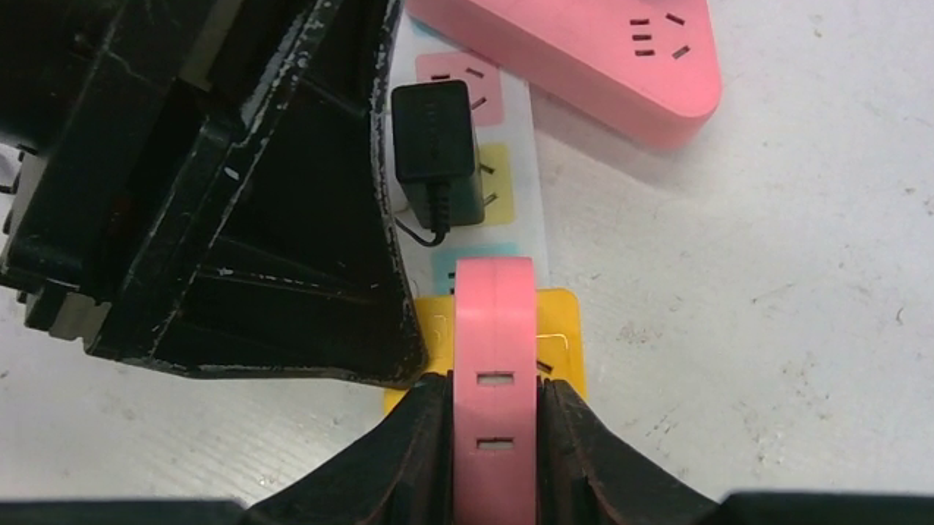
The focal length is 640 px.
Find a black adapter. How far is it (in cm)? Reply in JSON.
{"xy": [434, 132], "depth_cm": 20.5}
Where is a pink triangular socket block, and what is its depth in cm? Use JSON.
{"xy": [607, 44], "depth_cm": 23.5}
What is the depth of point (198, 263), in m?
0.115
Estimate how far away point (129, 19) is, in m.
0.092
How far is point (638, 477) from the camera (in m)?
0.086
